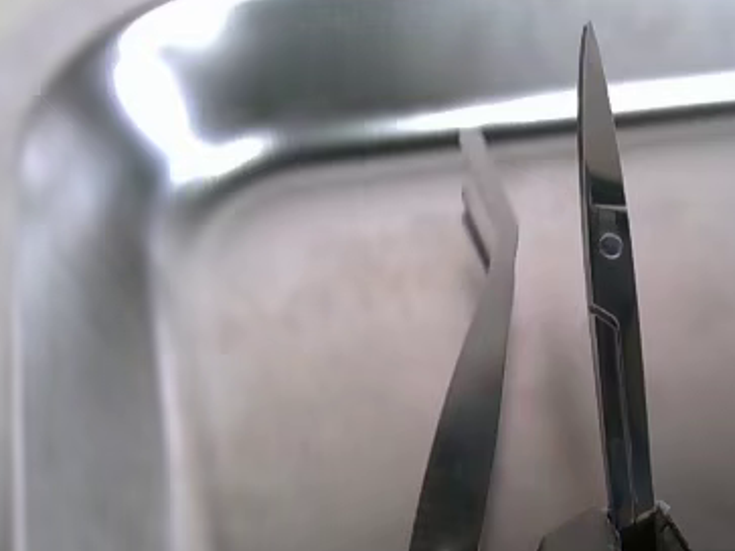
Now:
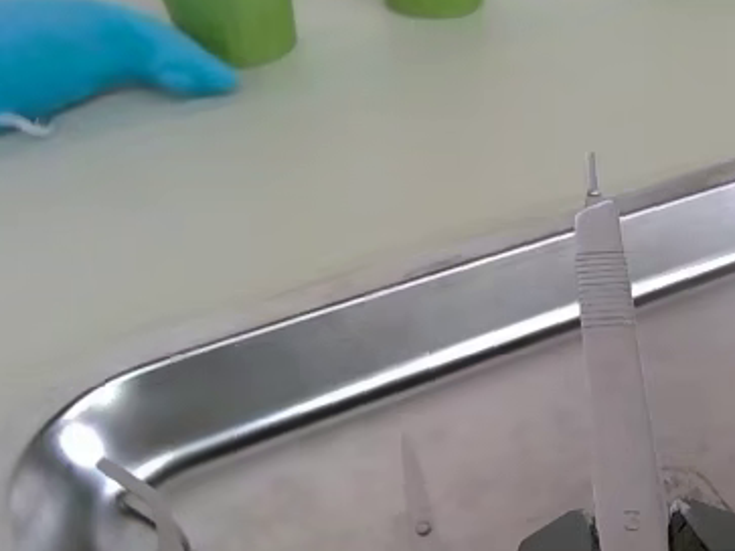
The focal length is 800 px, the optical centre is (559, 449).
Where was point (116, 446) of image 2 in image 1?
[203, 107]
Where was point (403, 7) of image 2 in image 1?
out of view
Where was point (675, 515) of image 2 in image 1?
on the gripper
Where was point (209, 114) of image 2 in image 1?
out of view
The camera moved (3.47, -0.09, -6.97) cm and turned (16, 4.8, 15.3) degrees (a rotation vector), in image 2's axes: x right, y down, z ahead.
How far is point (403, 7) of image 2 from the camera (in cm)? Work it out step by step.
Match in image 1: out of view, so can't triangulate
Depth ≈ 41.7 cm
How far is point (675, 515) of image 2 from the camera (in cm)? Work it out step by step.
Match in image 1: it moves with the camera, so can't triangulate
Depth ≈ 9.3 cm
